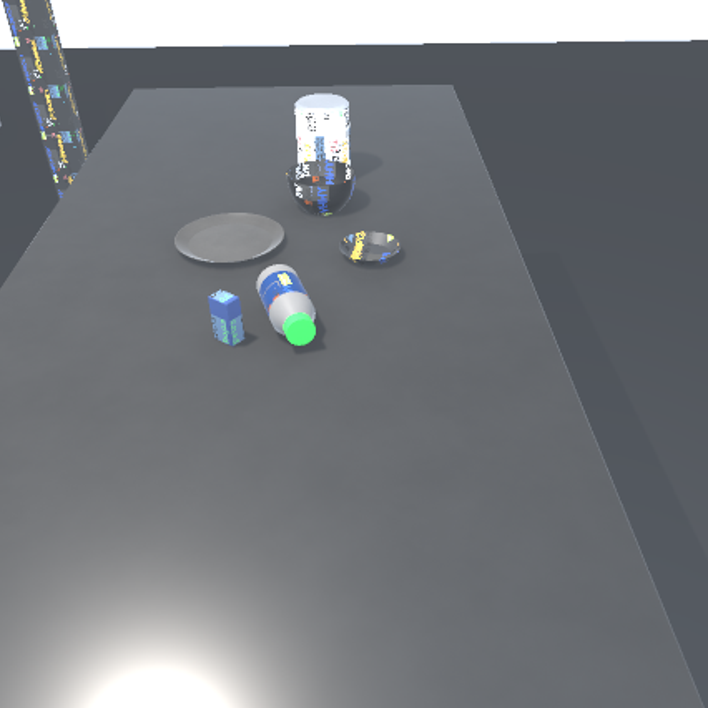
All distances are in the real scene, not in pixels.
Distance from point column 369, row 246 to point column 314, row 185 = 17.4 centimeters
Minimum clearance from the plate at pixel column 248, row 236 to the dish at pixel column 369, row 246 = 7.2 centimeters
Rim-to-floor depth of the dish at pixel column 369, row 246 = 1.1 centimeters
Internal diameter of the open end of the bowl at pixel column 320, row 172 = 8.6 centimeters
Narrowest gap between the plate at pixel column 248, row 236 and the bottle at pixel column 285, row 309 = 8.9 centimeters
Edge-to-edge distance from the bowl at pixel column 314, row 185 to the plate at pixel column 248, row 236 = 4.6 centimeters
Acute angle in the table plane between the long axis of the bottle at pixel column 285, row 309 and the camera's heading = 17°
